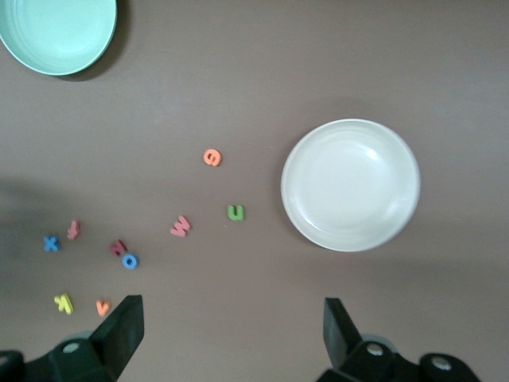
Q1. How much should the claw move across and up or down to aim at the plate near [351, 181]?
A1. Move 15.9 cm to the right and 4.1 cm up.

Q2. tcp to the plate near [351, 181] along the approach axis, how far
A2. 31.4 cm ahead.

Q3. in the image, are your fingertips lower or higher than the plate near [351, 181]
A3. In the image, the fingertips appear lower than the plate near [351, 181].

